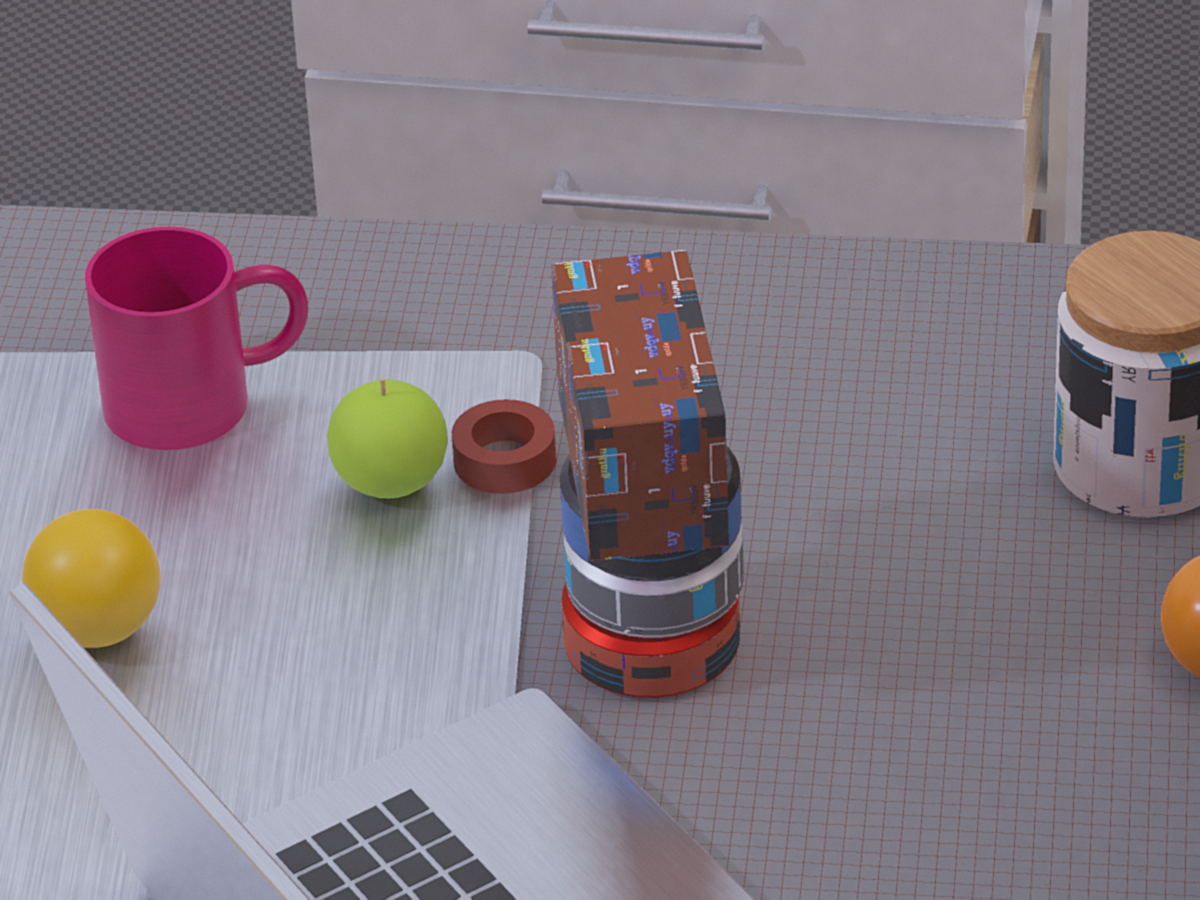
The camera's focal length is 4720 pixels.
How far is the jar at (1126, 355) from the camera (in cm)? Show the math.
Real size ≈ 13.9 cm
Edges: (1126, 233), (1126, 515)
Apparent size = 515 - 233 = 282 px
Depth = focal length * real size / apparent size = 4720 * 13.9 / 282 = 232.7 cm
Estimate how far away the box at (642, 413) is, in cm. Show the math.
Real size ≈ 14.6 cm
Edges: (625, 256), (658, 553)
Apparent size = sqrt((658 - 625)^2 + (553 - 256)^2) = 299 px
Depth = focal length * real size / apparent size = 4720 * 14.6 / 299 = 230.5 cm
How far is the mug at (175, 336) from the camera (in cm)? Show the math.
Real size ≈ 11.2 cm
Edges: (94, 348), (306, 319)
Apparent size = sqrt((306 - 94)^2 + (348 - 319)^2) = 214 px
Depth = focal length * real size / apparent size = 4720 * 11.2 / 214 = 247.0 cm
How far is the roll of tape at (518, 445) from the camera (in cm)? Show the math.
Real size ≈ 5.2 cm
Edges: (452, 449), (555, 443)
Apparent size = sqrt((555 - 452)^2 + (449 - 443)^2) = 103 px
Depth = focal length * real size / apparent size = 4720 * 5.2 / 103 = 238.3 cm
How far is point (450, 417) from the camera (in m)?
2.41
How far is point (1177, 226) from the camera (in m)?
4.08
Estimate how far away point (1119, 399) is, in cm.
228.5
